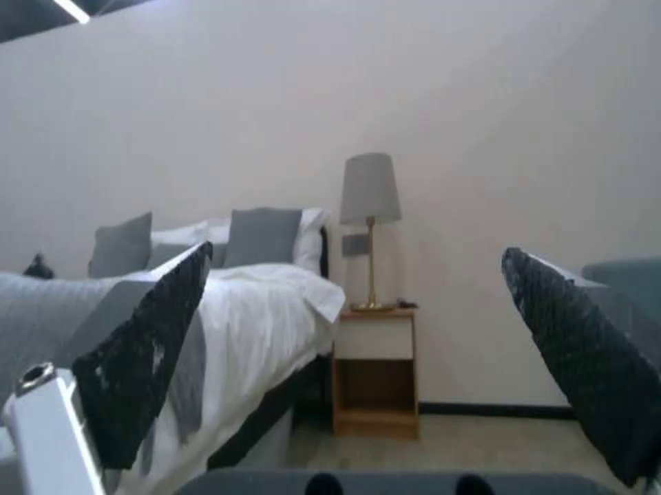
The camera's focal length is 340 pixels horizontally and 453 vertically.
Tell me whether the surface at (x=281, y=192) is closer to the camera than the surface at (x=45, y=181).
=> yes
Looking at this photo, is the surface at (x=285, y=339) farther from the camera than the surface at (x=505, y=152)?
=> no
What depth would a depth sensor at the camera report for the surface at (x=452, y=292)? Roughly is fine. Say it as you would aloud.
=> one hundred seventy-seven centimetres
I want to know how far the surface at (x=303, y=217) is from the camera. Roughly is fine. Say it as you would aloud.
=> one hundred eighty-four centimetres
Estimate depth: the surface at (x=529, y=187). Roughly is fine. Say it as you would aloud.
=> one hundred seventy centimetres
